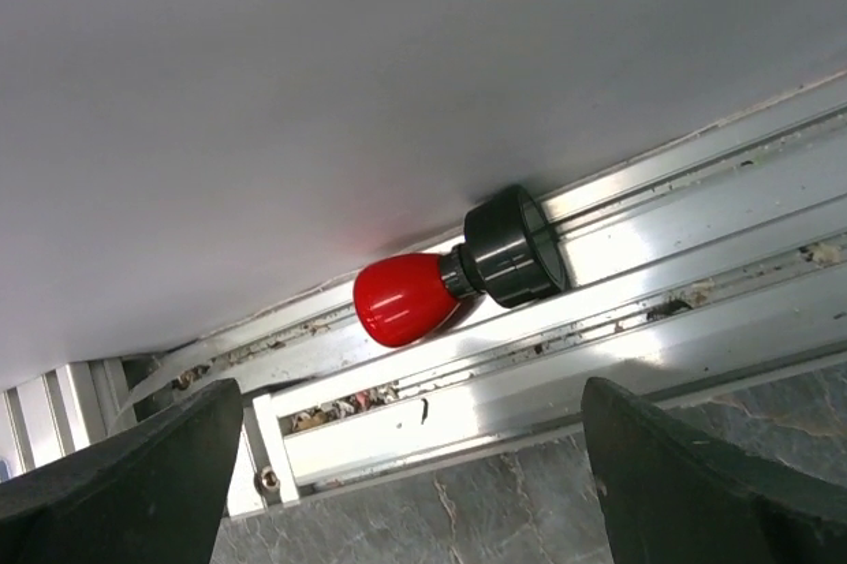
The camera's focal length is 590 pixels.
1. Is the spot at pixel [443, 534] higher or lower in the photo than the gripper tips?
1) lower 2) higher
1) lower
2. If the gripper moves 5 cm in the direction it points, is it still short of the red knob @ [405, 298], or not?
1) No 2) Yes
2) Yes
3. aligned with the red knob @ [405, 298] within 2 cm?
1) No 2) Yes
1) No
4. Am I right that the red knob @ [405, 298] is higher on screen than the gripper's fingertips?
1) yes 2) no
1) yes
